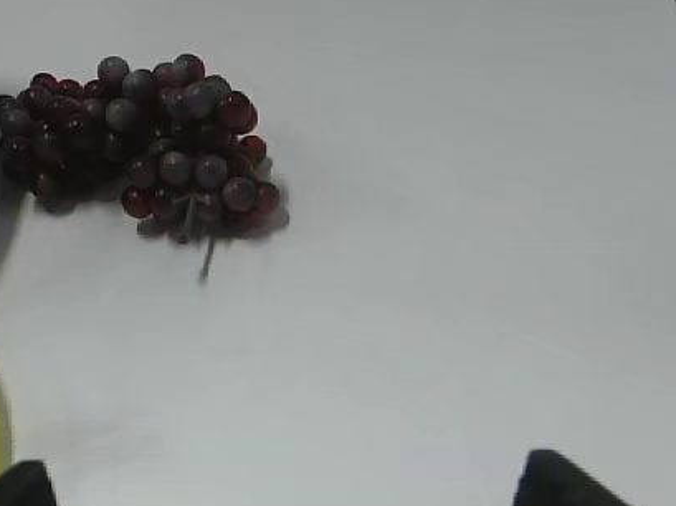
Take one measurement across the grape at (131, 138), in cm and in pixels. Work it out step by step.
Real span ≈ 9.7 cm
Edges: (112, 57), (155, 236)
Span in pixels = √((155 − 112)² + (236 − 57)²) = 184 px
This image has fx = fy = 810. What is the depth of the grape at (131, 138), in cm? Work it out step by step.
Distance = focal length × real span / span in pixels = 810 × 9.7 / 184 = 42.7 cm
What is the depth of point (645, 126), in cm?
49.7
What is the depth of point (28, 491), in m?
0.11
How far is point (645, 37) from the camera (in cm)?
55.2
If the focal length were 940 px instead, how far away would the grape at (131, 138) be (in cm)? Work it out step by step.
Distance = focal length × real span / span in pixels = 940 × 9.7 / 184 = 49.6 cm
